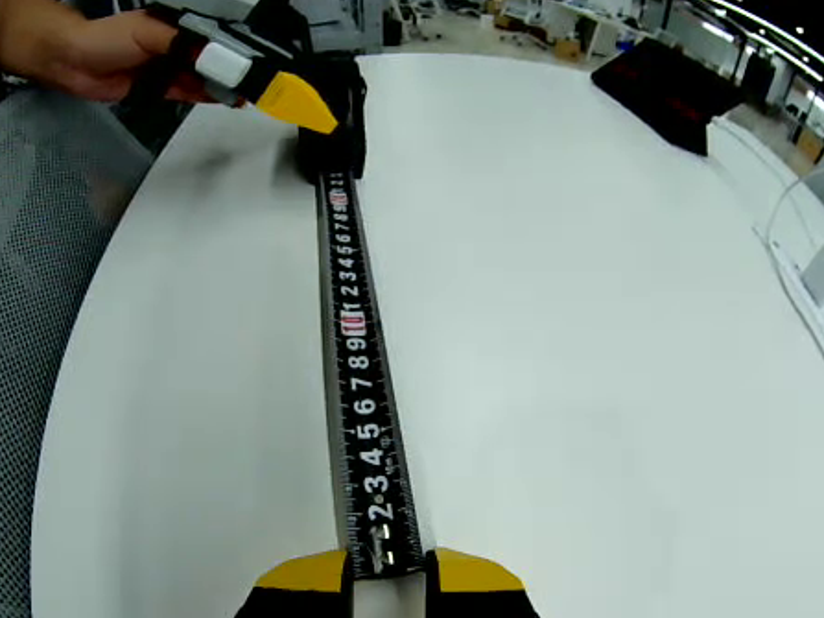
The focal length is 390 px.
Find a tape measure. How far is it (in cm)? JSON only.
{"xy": [382, 543], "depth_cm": 11.4}
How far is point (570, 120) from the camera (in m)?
0.32
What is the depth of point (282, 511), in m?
0.14
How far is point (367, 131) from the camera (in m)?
0.29
